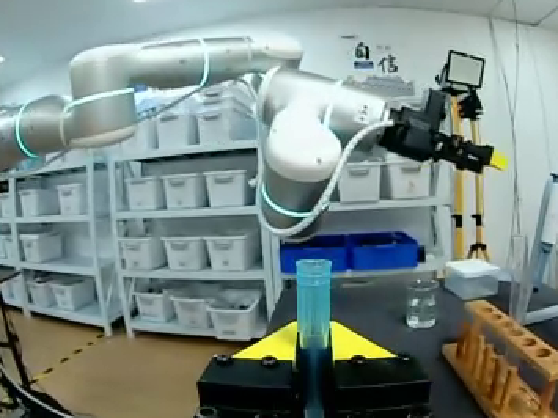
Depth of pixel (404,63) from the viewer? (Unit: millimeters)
2410 mm
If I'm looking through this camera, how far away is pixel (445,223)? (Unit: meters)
2.32 m
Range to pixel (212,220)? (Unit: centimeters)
264 cm
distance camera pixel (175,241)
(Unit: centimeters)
217 cm
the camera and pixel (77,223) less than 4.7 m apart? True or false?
true
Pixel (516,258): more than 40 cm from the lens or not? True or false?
false
